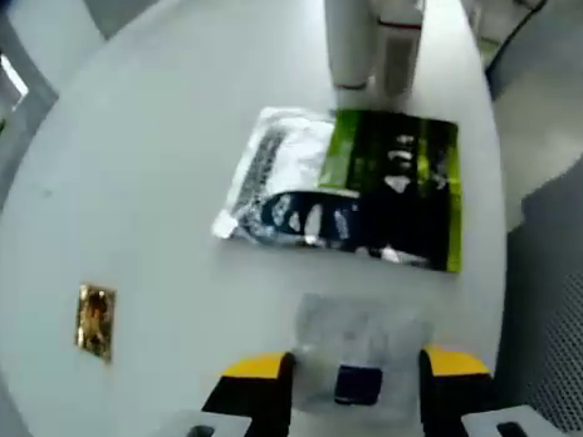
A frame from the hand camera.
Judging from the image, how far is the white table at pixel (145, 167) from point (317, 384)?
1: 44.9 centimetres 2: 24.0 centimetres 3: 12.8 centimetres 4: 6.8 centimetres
2
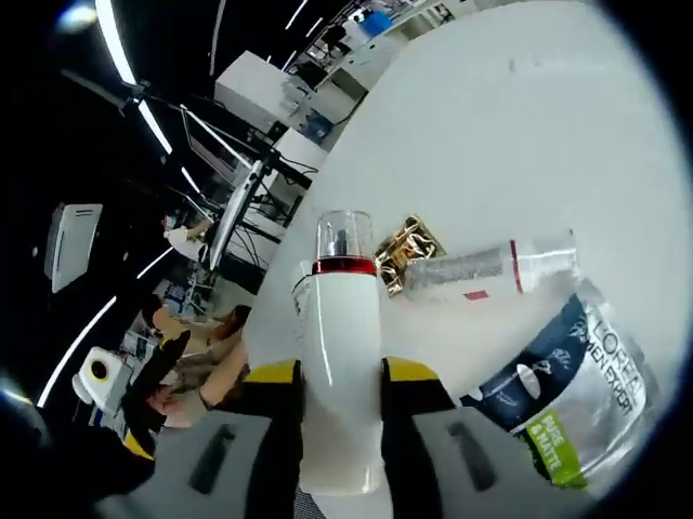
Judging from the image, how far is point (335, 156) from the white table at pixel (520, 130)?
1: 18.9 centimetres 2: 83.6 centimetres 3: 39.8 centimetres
3
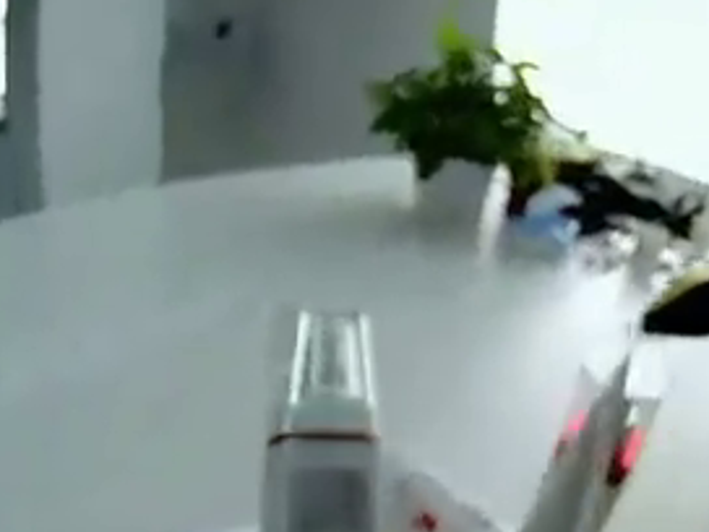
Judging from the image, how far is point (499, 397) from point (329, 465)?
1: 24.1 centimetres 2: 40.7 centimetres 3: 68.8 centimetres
2
